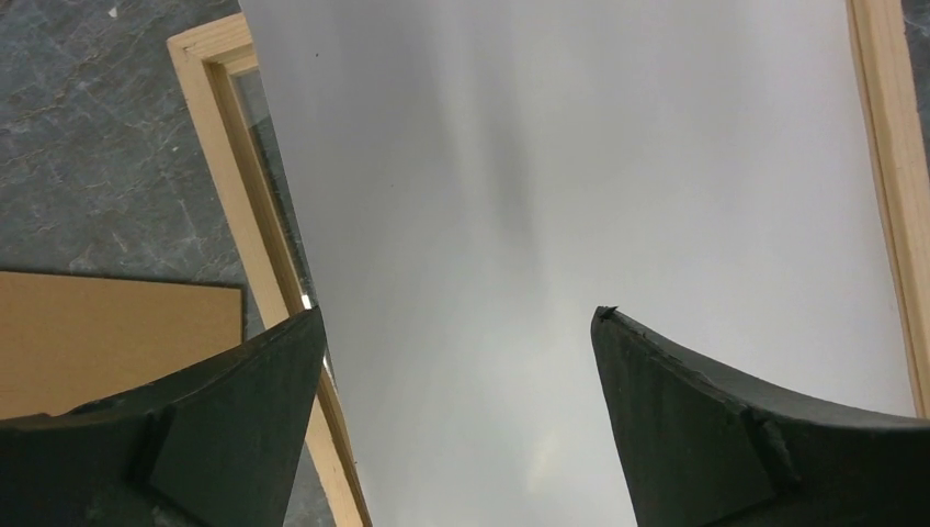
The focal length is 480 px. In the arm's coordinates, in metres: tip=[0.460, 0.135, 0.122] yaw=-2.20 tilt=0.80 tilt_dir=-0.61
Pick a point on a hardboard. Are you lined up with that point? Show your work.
Hardboard: pixel (98, 334)
Going straight down, the gripper lands at: (465, 278)
Gap right in the image ≈ -0.207 m
Gap up in the image ≈ -0.032 m
Image right, in the arm's axes = (cos(yaw), sin(yaw)) = (cos(-2.20), sin(-2.20)) = (-0.589, -0.808)
Image up, in the arm's axes = (-sin(yaw), cos(yaw)) = (0.808, -0.589)
Move = gap right × image right + gap up × image up = -0.207 × (-0.589, -0.808) + (-0.032) × (0.808, -0.589) = (0.096, 0.186) m
New position = tip + move = (0.460, 0.135) + (0.096, 0.186) = (0.556, 0.321) m
Length of the move = √(0.096² + 0.186²) = 0.209 m
Lined up (within 0.02 m)? 0.209 ≥ 0.02, so no
